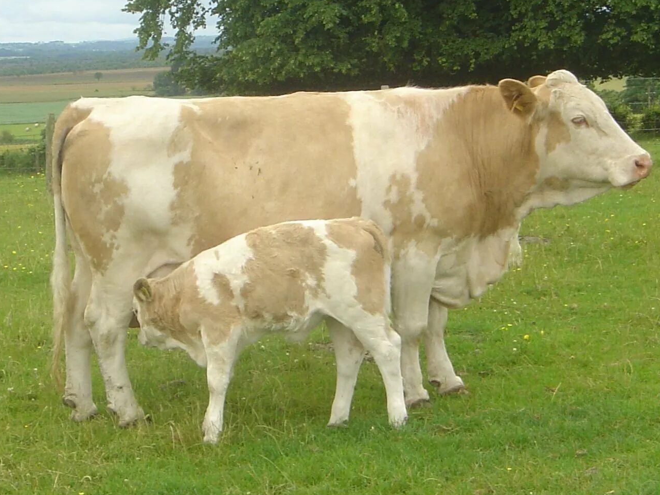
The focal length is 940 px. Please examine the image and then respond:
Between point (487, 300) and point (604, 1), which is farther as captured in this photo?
point (604, 1)

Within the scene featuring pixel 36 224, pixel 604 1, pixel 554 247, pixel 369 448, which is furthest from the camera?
pixel 604 1

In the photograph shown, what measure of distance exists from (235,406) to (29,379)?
1.96 meters

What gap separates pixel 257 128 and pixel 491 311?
3.77 metres

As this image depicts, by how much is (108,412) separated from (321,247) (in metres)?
2.18

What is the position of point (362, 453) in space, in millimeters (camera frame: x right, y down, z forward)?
(196, 1242, 5692)

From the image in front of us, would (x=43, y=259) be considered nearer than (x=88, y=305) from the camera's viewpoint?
No

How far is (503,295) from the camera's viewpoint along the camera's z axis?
33.1 feet

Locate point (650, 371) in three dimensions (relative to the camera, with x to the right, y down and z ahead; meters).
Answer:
(2.46, 0.95, 7.20)

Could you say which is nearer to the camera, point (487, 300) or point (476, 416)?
point (476, 416)

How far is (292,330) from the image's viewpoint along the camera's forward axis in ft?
20.1

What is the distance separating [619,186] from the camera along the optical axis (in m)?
6.86

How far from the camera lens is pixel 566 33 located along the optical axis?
2486cm

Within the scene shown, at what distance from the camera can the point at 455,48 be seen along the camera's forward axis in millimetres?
26198

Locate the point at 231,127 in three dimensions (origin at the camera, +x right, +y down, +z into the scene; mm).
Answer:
(-719, -879, 6899)

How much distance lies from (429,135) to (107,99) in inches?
94.5

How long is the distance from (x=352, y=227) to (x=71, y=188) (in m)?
2.11

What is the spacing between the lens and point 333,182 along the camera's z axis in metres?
6.77

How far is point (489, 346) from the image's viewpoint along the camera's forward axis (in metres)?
8.43

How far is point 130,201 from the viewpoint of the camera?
6605mm

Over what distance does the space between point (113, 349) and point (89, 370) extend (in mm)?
429

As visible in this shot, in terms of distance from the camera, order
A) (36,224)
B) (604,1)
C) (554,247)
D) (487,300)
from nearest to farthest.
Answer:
(487,300) < (554,247) < (36,224) < (604,1)

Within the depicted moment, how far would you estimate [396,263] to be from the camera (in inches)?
269
